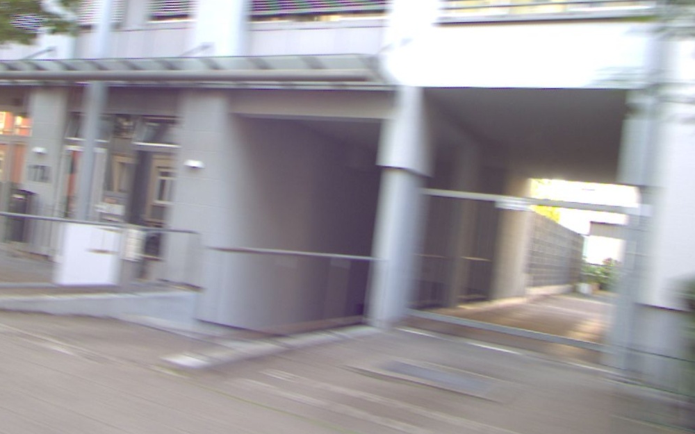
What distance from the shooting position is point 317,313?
15.7 m

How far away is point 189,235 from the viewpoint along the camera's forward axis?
37.9ft

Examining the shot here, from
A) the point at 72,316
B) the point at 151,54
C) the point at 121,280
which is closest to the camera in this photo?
the point at 72,316

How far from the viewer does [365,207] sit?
58.0 feet

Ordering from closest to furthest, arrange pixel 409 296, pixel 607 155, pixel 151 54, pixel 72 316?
pixel 72 316 < pixel 409 296 < pixel 151 54 < pixel 607 155

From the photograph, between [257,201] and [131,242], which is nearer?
[131,242]

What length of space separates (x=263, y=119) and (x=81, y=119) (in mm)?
4849

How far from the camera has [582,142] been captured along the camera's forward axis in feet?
44.6

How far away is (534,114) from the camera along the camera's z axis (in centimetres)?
1153

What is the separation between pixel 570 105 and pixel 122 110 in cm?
772

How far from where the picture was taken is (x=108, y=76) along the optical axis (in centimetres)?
1111

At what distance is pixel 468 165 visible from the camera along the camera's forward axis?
14.3m

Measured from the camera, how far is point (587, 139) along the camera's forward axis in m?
13.3

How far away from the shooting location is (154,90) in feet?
40.1

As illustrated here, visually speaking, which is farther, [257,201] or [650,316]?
[257,201]

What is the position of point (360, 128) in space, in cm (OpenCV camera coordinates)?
(22, -166, 1355)

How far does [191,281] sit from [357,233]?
21.9ft

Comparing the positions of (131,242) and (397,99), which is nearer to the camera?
(131,242)

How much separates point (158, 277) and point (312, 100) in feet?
13.0

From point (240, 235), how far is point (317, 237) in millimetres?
3229

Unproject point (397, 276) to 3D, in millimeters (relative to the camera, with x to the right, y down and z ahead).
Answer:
(742, 879, 10758)

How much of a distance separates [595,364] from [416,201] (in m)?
3.42

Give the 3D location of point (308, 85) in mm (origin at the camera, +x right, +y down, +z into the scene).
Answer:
(-622, -1965, 10702)
